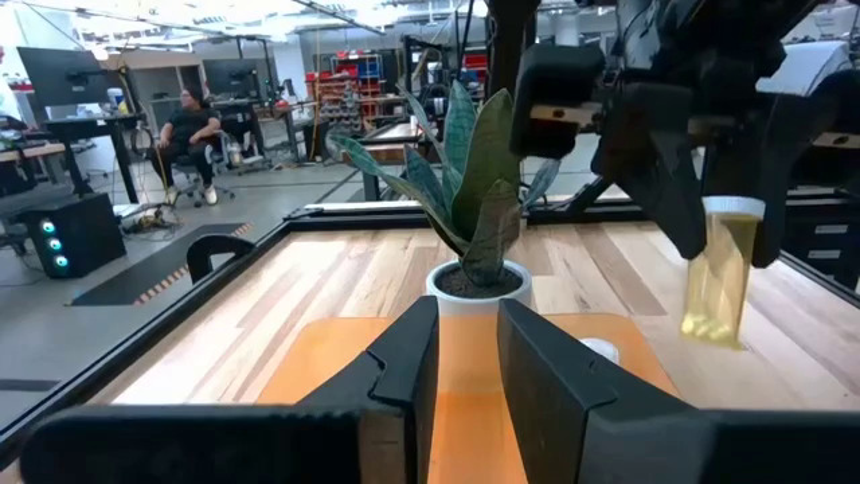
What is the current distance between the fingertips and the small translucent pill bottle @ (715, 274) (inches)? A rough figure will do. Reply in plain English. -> The gap between the jaw tips and the small translucent pill bottle @ (715, 274) is about 6 inches.
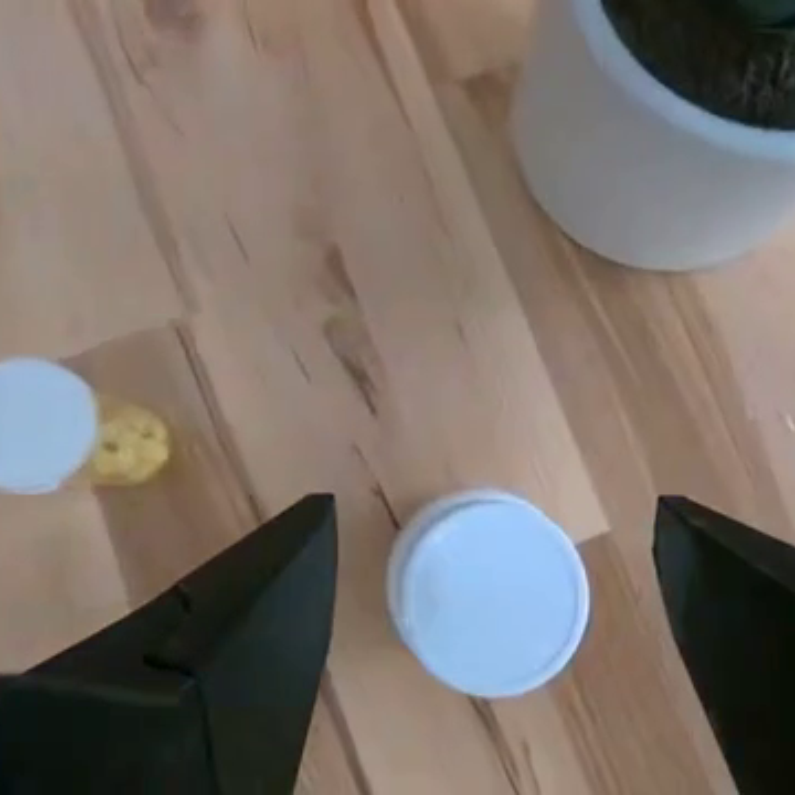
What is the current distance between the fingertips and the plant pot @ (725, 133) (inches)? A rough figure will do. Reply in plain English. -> The gap between the jaw tips and the plant pot @ (725, 133) is about 4 inches.
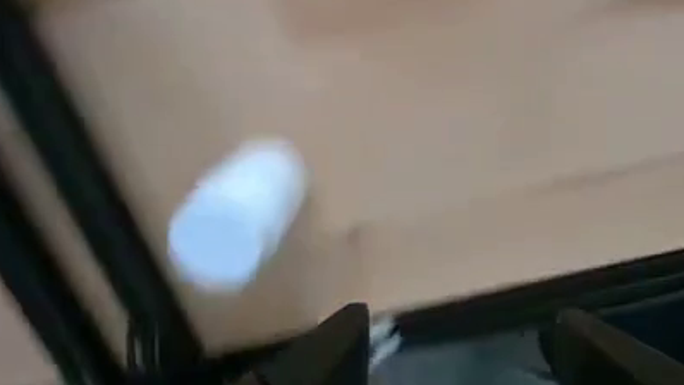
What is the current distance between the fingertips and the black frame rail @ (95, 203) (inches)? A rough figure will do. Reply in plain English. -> The gap between the jaw tips and the black frame rail @ (95, 203) is about 10 inches.
